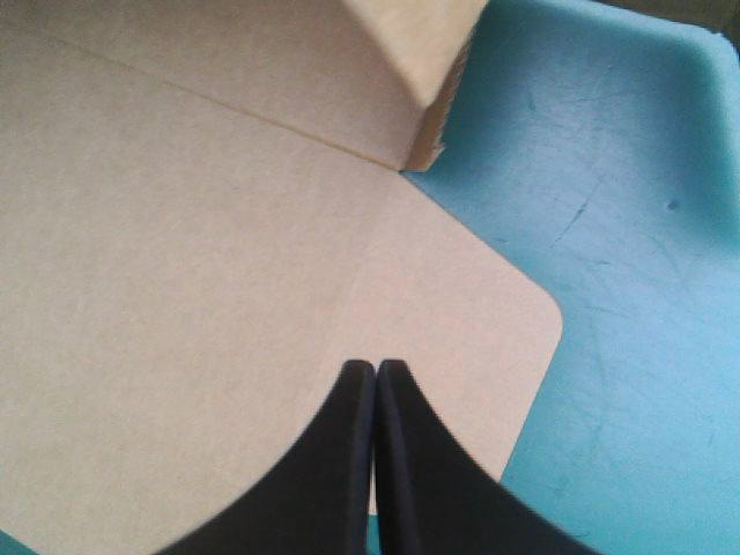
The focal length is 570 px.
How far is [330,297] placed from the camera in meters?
0.291

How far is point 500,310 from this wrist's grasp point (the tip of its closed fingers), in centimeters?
16.3

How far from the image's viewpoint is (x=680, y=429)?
259 millimetres

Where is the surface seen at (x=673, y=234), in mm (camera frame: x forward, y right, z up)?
(258, 137, 7)

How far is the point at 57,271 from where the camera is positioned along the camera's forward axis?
0.324m

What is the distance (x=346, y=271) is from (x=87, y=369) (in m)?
0.158

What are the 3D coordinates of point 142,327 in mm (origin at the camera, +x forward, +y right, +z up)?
(313, -123, -42)

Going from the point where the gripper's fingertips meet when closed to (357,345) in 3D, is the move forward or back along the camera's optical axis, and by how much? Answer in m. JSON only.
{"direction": "forward", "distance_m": 0.166}

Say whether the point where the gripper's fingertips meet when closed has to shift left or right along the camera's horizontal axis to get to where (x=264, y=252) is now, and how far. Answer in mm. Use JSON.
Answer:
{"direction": "left", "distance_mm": 56}

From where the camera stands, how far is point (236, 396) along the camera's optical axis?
30.2 cm

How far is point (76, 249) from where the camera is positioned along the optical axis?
12.63 inches

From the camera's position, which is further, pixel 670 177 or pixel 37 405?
pixel 37 405

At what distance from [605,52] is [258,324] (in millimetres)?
213

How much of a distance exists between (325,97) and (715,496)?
25.9 centimetres

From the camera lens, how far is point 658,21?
0.844 feet

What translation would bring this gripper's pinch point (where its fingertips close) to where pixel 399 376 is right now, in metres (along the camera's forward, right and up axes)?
(-0.013, 0.005, 0.008)

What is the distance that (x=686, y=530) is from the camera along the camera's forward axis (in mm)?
258

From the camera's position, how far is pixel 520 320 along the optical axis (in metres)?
0.271

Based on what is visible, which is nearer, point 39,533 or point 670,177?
point 670,177

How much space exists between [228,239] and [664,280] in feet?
0.697

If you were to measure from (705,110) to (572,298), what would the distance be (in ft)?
0.330

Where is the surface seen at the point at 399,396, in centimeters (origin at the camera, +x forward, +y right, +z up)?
(10.1, 0.5, -2.6)

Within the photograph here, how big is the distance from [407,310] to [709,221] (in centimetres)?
14.1

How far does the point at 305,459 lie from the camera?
0.081 m
